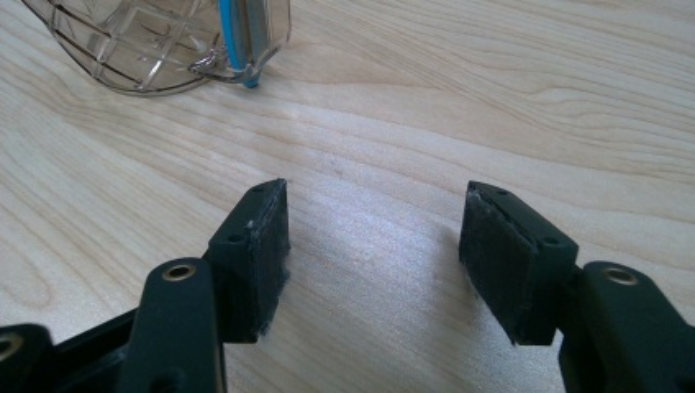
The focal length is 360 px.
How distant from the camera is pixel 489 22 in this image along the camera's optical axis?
0.164 meters

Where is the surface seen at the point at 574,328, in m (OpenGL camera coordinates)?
(0.041, -0.024, -0.064)

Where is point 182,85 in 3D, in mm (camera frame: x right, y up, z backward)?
(-64, 43, -138)

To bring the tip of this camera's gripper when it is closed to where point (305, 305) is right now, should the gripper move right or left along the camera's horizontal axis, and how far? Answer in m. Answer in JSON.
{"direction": "left", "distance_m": 0.020}

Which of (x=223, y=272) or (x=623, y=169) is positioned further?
(x=623, y=169)

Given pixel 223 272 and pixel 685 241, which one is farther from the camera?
pixel 685 241

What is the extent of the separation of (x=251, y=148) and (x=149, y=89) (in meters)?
0.049

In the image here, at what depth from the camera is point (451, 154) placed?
126 mm

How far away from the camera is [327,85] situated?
0.142 m

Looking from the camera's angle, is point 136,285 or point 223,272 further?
point 136,285

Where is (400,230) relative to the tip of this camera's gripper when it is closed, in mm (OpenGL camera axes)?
(8, -4, 1)

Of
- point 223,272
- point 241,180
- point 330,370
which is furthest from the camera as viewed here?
point 241,180

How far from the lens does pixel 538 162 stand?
0.125m

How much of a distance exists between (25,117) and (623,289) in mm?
190

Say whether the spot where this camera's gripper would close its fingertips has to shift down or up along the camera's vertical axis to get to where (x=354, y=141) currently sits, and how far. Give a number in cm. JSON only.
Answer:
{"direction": "up", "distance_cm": 2.6}

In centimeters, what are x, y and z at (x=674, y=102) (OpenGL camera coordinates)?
(12.9, 3.7, -14.0)

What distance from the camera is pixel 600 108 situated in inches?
5.42

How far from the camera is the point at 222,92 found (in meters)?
0.140

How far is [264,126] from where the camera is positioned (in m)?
0.132

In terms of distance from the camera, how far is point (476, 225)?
0.087 metres

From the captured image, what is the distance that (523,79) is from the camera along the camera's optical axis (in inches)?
5.73

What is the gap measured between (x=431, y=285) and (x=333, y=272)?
29 millimetres

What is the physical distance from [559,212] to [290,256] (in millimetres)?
87

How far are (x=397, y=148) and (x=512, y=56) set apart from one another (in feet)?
0.238

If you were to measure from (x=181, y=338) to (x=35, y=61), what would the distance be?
0.539ft

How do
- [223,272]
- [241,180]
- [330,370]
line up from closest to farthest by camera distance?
[223,272]
[330,370]
[241,180]

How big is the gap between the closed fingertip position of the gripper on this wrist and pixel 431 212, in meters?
0.019
